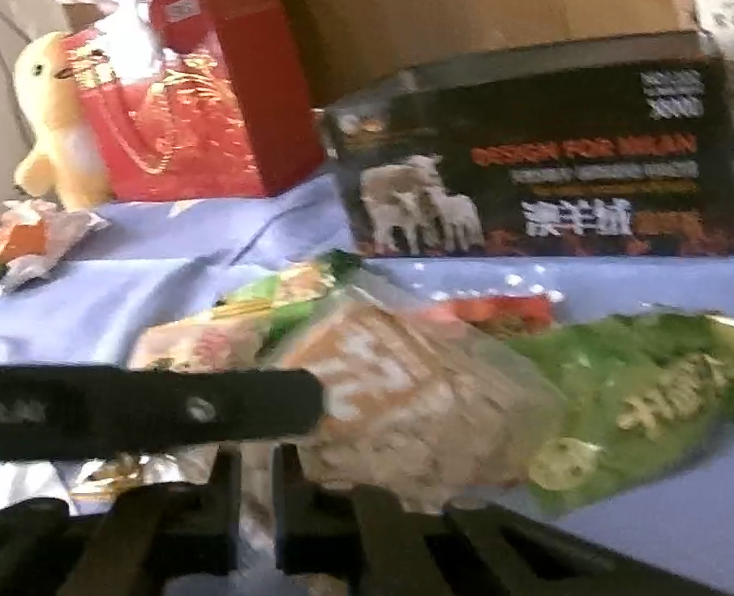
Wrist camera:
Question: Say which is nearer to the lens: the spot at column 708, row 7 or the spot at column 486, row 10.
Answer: the spot at column 708, row 7

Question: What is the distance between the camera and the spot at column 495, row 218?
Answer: approx. 10.9 in

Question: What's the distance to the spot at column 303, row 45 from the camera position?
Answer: approx. 21.3 in

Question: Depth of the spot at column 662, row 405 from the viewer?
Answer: approx. 6.3 in

